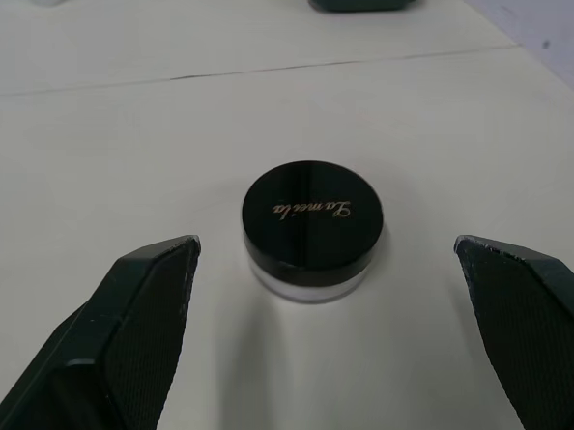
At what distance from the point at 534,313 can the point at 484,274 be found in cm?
1.9

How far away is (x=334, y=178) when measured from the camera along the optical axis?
0.529 ft

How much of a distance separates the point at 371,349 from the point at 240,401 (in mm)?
50

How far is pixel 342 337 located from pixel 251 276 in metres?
0.046

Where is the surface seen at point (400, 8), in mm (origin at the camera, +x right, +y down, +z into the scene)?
(102, -187, 339)

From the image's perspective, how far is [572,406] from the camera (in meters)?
0.059

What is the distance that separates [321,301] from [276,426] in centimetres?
4.9

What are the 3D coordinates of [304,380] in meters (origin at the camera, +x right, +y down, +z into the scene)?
(0.006, 0.059, 0.133)

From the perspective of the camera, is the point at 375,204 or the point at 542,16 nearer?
the point at 375,204

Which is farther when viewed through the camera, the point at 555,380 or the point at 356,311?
the point at 356,311

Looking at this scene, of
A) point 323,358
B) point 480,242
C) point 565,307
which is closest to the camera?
point 565,307

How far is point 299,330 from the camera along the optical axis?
0.147 m

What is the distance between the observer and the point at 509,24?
0.984 ft

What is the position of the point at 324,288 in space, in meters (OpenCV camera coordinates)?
(0.014, 0.028, 0.145)

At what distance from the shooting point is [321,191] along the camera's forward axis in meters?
0.157

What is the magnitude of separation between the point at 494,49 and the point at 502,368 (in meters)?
0.312

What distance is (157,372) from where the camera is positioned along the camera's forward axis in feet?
0.236

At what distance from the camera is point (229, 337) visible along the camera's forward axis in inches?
5.71

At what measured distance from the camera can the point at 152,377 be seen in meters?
0.069

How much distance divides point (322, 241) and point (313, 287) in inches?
0.71

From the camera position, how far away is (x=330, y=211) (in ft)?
0.498

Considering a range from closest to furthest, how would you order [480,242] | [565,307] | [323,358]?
[565,307] → [480,242] → [323,358]

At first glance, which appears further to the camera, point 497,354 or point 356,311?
point 356,311
